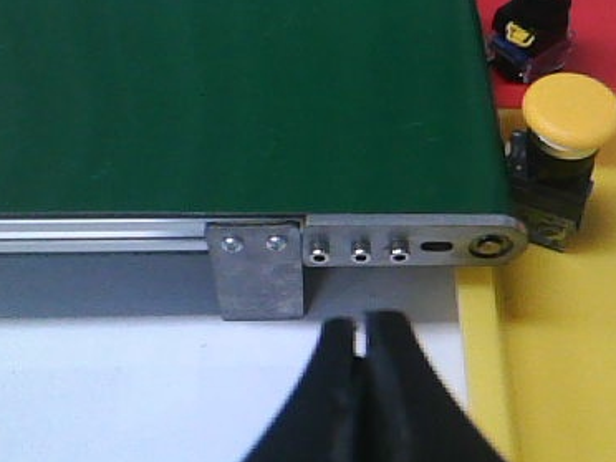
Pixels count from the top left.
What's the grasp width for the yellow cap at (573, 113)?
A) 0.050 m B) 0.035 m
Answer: B
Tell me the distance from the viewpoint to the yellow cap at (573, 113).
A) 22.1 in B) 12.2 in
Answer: B
